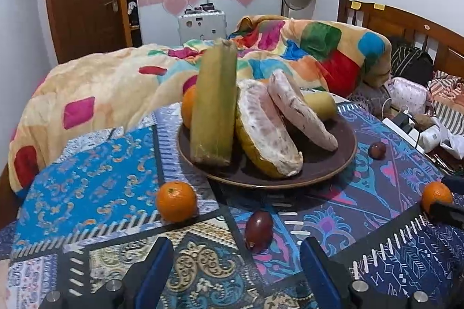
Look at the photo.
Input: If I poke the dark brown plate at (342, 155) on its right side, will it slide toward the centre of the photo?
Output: Yes
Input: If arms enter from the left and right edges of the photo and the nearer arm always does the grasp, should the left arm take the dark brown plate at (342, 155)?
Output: No
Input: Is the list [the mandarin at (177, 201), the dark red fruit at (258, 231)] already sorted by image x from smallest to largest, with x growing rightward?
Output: Yes
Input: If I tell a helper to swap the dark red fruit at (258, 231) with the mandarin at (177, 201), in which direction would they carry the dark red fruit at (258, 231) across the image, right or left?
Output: Left
